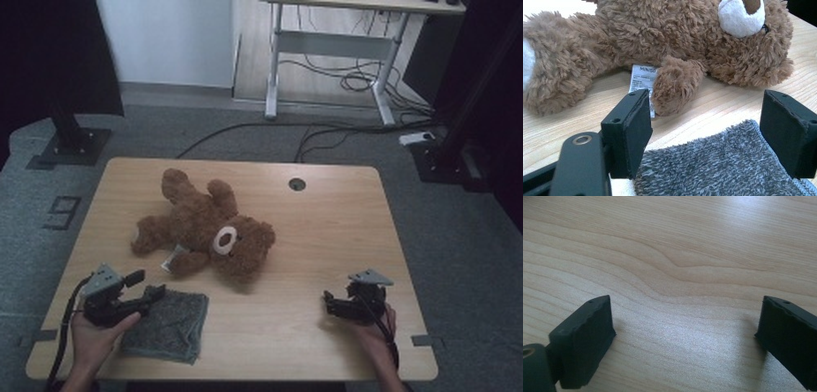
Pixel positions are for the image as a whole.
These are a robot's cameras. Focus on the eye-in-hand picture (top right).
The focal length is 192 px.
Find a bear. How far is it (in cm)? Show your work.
Pixel: (653, 49)
Edges: (535, 57), (787, 57)
Size in the image = 787 - 535 = 252 px
Real size ~ 26.3 cm
Depth = focal length * real size / size in the image = 192 * 26.3 / 252 = 20.0 cm
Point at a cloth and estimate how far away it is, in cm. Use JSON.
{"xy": [719, 176], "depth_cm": 16.1}
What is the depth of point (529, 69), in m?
0.16
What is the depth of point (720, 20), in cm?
22.2
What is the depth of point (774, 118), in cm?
9.4
